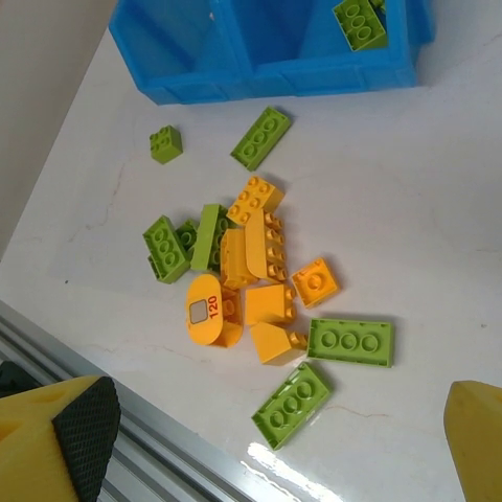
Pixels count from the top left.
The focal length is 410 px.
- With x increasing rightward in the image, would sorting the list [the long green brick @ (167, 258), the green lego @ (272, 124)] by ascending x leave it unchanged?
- yes
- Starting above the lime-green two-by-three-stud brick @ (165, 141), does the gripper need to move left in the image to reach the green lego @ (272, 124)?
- no
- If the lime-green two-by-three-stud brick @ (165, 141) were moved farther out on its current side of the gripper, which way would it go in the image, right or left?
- left
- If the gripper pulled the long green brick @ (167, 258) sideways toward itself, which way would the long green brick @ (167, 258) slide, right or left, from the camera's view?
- right
